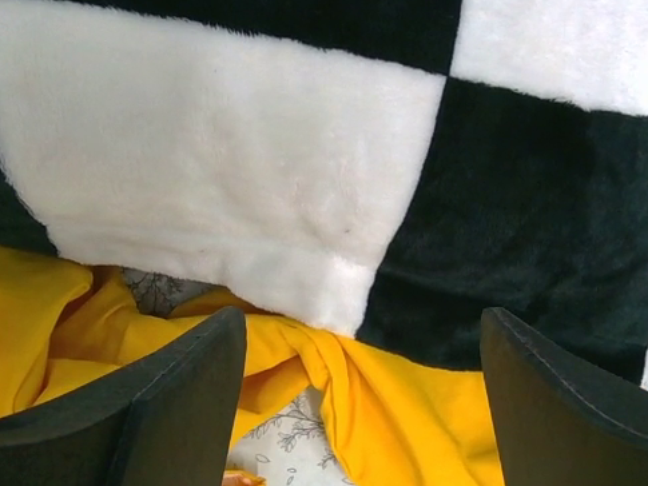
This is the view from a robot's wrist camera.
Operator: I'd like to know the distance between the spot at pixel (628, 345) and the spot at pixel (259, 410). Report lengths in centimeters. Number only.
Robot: 18.6
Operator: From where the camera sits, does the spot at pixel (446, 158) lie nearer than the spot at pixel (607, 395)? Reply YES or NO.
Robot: NO
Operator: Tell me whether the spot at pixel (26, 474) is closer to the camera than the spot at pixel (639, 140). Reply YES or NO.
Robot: YES
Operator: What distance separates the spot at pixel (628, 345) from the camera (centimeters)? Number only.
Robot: 27.4
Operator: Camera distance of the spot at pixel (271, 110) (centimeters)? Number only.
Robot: 19.6
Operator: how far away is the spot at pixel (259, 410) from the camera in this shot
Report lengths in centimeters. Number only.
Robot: 28.4
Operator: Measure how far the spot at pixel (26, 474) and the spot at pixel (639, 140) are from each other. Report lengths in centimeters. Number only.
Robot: 23.7
